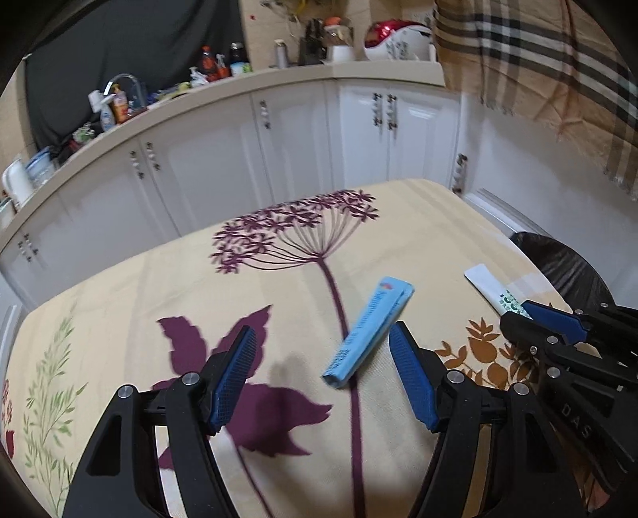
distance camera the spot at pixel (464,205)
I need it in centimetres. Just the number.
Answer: 22.6
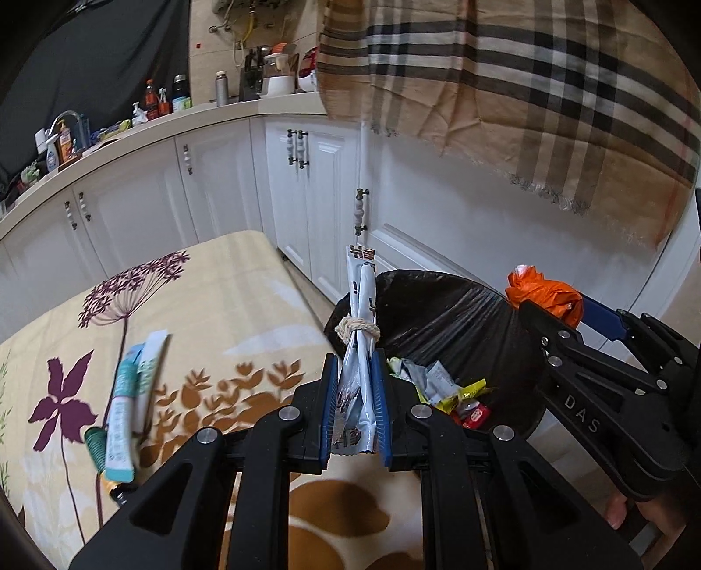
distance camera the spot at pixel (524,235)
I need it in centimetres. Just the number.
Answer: 33.2
